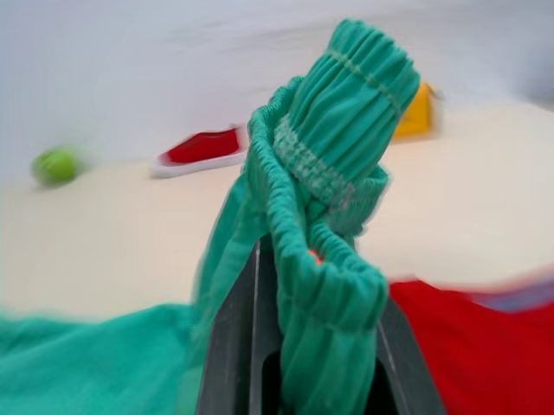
Query: the depth at the point at 313,393 in cm? Round it. Answer in a sentence.
Result: From the lens, the point at 313,393 is about 6 centimeters away.
Query: How far would I have to move to get from the point at 86,366 to the point at 313,393 in a straight line in cm? Round it. Answer in a sentence.
Result: A straight line from the point at 86,366 to the point at 313,393 would be 20 centimeters long.
Query: What depth would a depth sensor at the camera report for the point at 107,335 in cm? Round it. Answer in a sentence.
Result: By my estimate, the point at 107,335 is 22 centimeters from the camera.
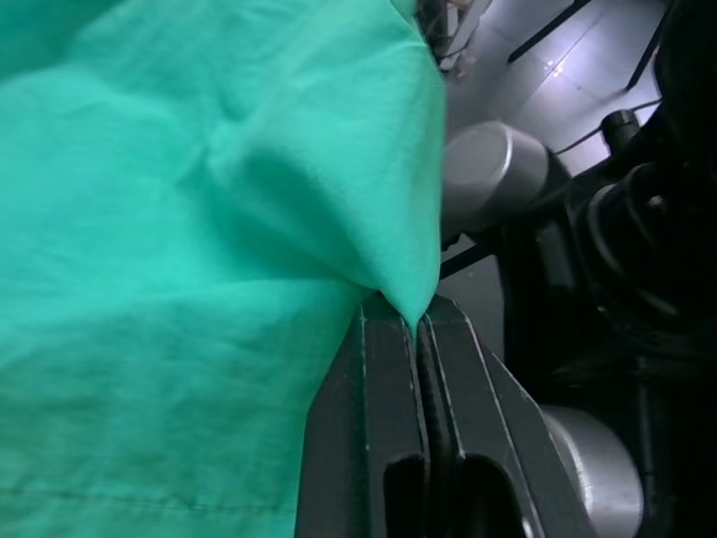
Query: the depth at the point at 432,322 in cm? Round it. Answer in a sentence.
Result: From the lens, the point at 432,322 is about 8 centimeters away.
Query: How far would I have to move to get from the point at 330,487 to the point at 265,233 in a straight line in cm? Round it. Answer in a sentence.
Result: A straight line from the point at 330,487 to the point at 265,233 would be 6 centimeters long.
Query: What depth would a depth sensor at the camera report for the point at 205,452 in cm? Round it. Answer in a sentence.
Result: By my estimate, the point at 205,452 is 8 centimeters from the camera.
